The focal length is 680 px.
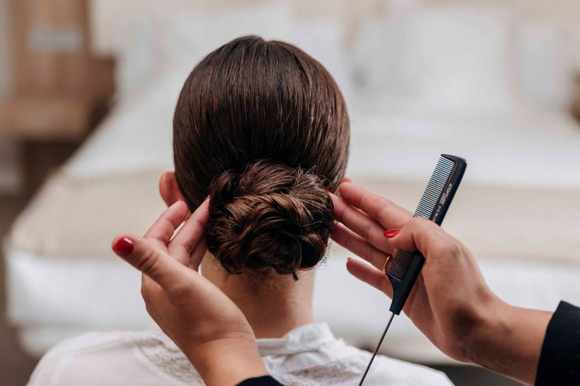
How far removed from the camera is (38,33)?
12.2ft

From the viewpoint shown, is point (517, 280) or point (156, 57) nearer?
point (517, 280)

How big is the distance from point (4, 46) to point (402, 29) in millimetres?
2198

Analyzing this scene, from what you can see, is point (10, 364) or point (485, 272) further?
point (10, 364)

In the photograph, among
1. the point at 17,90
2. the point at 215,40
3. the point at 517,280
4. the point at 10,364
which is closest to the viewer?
the point at 517,280

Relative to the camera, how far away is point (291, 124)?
0.87 meters

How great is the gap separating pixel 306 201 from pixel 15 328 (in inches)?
75.0

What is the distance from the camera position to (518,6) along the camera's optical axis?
11.4 ft

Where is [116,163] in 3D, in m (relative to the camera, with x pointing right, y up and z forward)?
(-0.57, 0.10, 2.23)

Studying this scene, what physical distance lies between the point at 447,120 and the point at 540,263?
1198 mm

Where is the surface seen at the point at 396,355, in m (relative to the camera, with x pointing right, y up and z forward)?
(0.29, -0.45, 1.86)

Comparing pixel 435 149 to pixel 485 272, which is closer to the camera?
pixel 485 272

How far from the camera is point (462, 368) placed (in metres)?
2.10

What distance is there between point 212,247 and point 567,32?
3.17 metres

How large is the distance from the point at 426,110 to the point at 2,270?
1.93 metres

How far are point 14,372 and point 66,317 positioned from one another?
1.72 feet

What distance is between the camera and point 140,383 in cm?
87

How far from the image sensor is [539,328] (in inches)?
29.3

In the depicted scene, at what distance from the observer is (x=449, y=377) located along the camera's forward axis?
2.06m

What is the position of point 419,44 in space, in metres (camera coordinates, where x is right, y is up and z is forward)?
(0.59, 0.68, 3.07)

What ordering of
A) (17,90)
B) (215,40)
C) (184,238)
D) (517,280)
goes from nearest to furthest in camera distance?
1. (184,238)
2. (517,280)
3. (215,40)
4. (17,90)

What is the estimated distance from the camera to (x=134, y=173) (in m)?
2.11

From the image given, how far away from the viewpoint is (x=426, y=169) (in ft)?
7.17
